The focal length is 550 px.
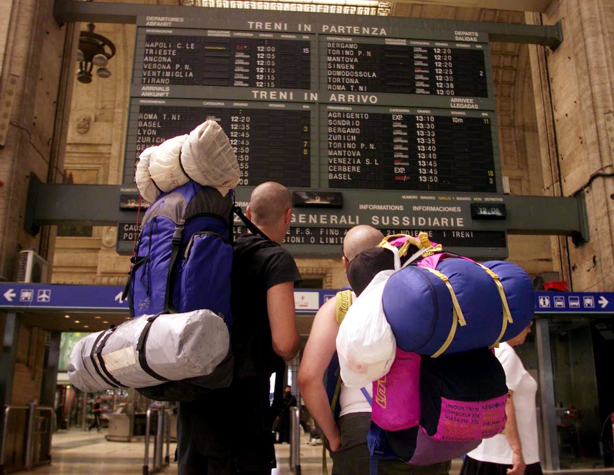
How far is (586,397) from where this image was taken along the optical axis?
8.25m

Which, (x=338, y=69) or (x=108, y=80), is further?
(x=108, y=80)

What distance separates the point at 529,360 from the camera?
840cm

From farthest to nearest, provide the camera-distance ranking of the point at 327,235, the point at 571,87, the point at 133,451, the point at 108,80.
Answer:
the point at 108,80, the point at 133,451, the point at 571,87, the point at 327,235

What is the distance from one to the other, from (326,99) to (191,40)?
6.59 feet

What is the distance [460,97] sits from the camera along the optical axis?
764 cm

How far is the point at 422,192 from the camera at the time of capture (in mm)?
7164

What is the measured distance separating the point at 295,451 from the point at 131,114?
502 centimetres

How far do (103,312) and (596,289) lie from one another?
22.7ft

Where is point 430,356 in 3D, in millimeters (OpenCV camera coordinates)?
(358, 344, 1607)

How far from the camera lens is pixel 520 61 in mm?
18672

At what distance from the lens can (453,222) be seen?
277 inches

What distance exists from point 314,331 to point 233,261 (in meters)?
0.39

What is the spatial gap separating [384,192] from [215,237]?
5461 mm

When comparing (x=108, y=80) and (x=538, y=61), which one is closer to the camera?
(x=538, y=61)

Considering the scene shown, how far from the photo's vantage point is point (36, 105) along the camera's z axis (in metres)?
7.95

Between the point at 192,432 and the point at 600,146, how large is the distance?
26.0 feet

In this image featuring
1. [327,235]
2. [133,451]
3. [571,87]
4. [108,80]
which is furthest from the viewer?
[108,80]

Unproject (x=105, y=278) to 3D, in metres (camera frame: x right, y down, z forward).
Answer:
(-6.06, 1.24, 16.70)

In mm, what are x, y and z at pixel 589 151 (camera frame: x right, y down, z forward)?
(4134, -1260, 8125)

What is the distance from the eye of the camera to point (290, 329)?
6.33 ft

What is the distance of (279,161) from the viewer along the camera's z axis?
712 cm
